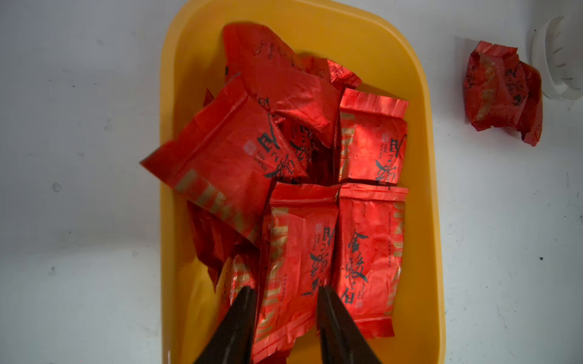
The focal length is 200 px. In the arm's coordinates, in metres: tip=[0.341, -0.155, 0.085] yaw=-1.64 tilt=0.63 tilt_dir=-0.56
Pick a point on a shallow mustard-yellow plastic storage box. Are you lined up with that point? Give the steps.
Shallow mustard-yellow plastic storage box: pixel (329, 29)
Going straight down, the gripper lands at: (278, 279)
Error right in the image ≈ 0.033 m
Error up in the image ≈ 0.144 m
Image right, in the arm's axes = (cos(yaw), sin(yaw)) = (cos(-1.64), sin(-1.64)) = (-0.069, -0.998)
Image up, in the arm's axes = (-sin(yaw), cos(yaw)) = (0.998, -0.069)
Move = error right * image right + error up * image up = 0.033 * (-0.069, -0.998) + 0.144 * (0.998, -0.069) = (0.141, -0.043) m
New position = tip + move = (0.341, -0.155) + (0.141, -0.043) = (0.482, -0.198) m
Distance to move = sqrt(0.141^2 + (-0.043)^2) = 0.147 m
Lined up (within 0.02 m)? 0.147 >= 0.02, so no
